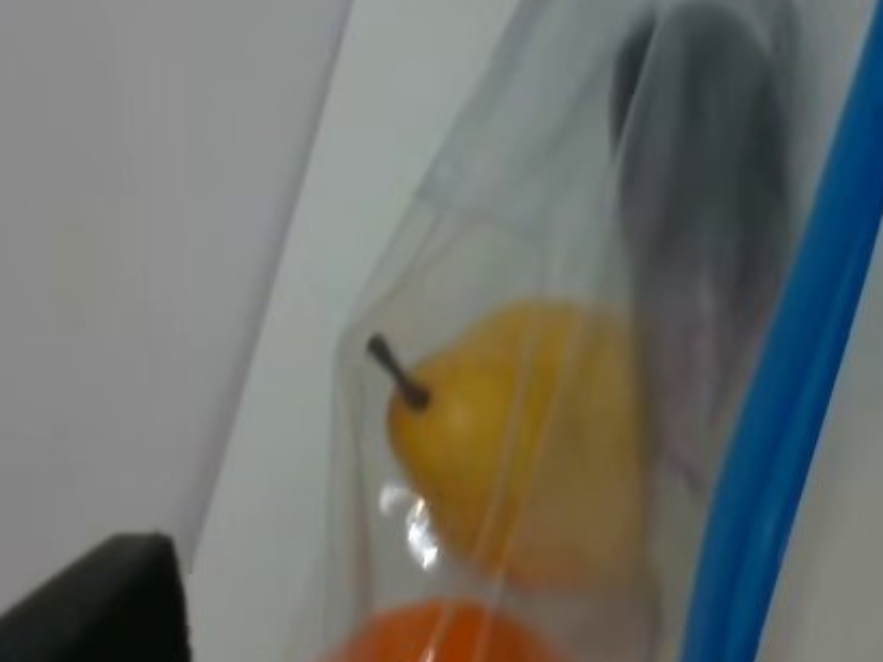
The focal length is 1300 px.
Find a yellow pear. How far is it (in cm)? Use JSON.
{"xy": [511, 427], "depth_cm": 32.4}
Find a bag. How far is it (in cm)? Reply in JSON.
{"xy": [611, 384], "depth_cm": 33.2}
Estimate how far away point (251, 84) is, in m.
0.495
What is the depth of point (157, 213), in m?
0.469
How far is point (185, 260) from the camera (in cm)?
47.9
